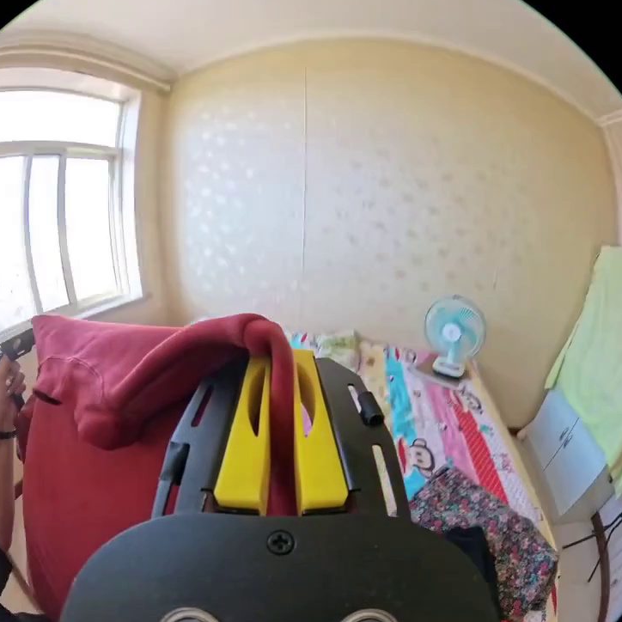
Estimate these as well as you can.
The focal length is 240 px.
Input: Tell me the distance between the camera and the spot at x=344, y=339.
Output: ~1.66m.
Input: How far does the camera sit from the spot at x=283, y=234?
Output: ~1.85m.
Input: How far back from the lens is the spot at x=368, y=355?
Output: ~1.65m.
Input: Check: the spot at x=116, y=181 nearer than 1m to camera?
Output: No.
